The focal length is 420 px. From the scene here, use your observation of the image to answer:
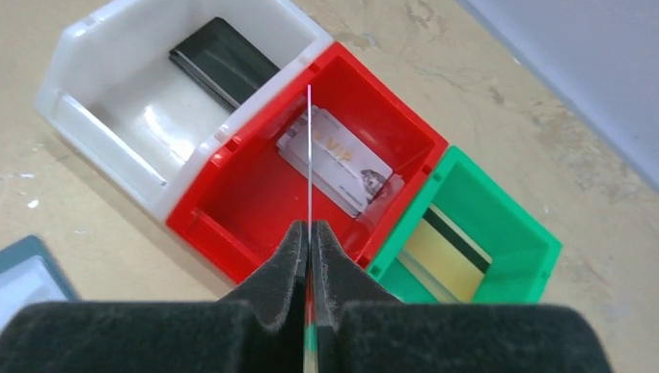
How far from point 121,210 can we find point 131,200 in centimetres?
1.0

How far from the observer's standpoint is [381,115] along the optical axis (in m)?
0.34

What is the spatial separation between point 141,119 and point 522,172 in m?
0.38

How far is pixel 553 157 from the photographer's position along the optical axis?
0.47m

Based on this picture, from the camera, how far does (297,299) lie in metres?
0.08

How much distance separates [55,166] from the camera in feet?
0.97

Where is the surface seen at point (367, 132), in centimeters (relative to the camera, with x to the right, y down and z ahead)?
(3.2, -4.6, 36.3)

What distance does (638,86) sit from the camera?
0.48m

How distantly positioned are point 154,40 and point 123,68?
33 mm

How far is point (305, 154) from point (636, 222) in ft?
1.31

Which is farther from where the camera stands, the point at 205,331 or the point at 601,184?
the point at 601,184

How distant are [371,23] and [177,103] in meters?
0.23

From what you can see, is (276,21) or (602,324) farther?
(602,324)

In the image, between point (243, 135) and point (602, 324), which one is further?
point (602, 324)

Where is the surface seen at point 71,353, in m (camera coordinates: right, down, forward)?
(-0.019, 0.013, 0.031)

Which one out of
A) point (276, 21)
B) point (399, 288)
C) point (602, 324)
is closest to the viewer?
point (276, 21)

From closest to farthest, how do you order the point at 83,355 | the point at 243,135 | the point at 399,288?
the point at 83,355 → the point at 243,135 → the point at 399,288

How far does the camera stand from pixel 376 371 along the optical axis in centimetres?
3.1

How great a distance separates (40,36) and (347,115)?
25.6 centimetres

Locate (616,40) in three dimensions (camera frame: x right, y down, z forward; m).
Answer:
(0.312, -0.159, 0.463)

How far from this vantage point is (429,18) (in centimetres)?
47.9

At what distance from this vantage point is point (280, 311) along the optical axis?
0.07m

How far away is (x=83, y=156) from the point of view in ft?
1.00
